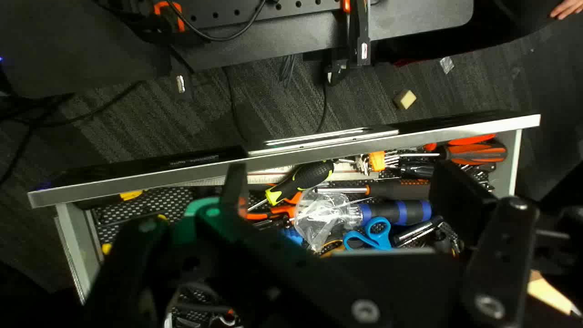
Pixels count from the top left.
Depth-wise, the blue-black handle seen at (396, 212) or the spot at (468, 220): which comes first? spot at (468, 220)
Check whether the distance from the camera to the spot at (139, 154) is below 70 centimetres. no
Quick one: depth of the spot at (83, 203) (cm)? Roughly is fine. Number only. 39
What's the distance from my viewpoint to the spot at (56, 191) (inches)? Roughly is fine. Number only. 14
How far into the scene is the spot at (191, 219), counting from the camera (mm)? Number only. 117
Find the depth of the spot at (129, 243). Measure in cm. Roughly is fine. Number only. 10
